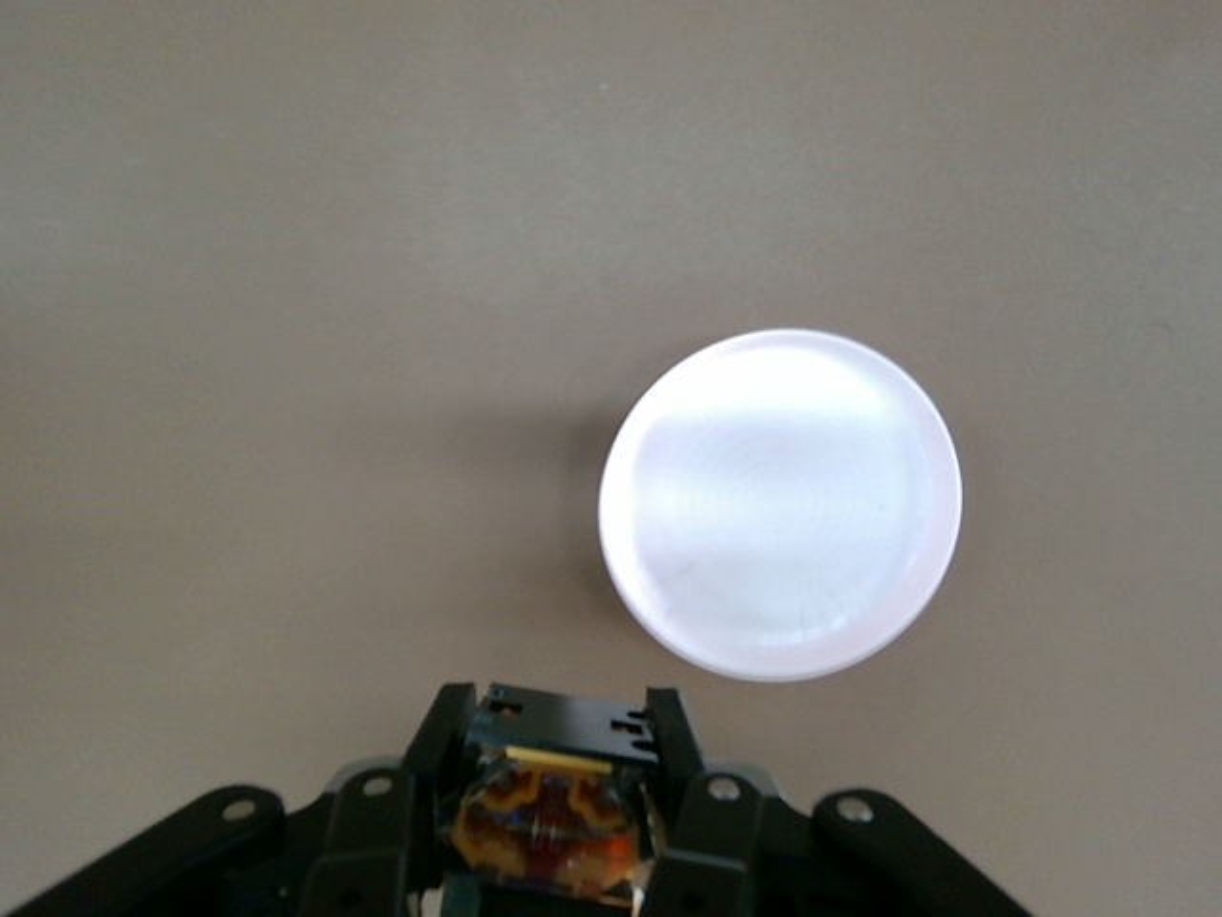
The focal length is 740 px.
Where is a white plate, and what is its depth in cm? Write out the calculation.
Position in the image: (783, 491)
Edges: (600, 505), (959, 505)
Size in the image = 959 - 600 = 359 px
True size ≈ 18.3 cm
Distance from the camera = focal length × true size / size in the image = 740 × 18.3 / 359 = 37.7 cm
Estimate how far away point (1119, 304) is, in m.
0.372
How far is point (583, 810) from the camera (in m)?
0.129
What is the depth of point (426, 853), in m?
0.121
